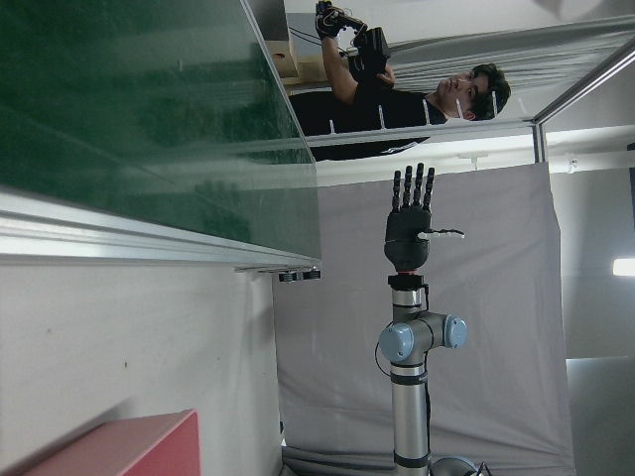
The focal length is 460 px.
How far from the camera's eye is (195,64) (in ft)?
1.023

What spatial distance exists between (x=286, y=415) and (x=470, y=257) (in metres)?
0.809

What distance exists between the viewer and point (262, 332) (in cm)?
136.1

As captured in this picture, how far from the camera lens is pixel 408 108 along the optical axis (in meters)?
1.738

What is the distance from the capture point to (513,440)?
1.456 m

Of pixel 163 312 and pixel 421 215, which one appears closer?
pixel 163 312

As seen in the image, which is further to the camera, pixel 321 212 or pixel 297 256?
pixel 321 212

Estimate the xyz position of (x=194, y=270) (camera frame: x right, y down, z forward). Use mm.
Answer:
(-230, 60, 849)

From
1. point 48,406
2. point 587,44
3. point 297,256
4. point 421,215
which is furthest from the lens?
point 587,44

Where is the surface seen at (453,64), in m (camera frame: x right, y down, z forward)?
(0.757, -0.971, 2.566)

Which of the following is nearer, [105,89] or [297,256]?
[105,89]

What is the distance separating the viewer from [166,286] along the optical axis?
0.722 m

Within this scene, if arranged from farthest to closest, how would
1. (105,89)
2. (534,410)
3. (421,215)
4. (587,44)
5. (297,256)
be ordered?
(587,44) > (534,410) > (421,215) > (297,256) > (105,89)

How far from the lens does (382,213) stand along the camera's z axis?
1.526 m

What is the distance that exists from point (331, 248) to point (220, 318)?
62.1 cm

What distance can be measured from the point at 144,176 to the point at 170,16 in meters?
0.109

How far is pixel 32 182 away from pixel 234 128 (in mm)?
275

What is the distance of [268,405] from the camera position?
4.504 feet

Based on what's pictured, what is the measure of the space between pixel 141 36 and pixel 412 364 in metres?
0.919

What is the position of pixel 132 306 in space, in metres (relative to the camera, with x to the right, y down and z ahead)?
(-0.249, 0.092, 0.612)

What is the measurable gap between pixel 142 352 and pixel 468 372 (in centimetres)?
115.3

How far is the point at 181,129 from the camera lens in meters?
0.277

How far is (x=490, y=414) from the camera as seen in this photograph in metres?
1.466
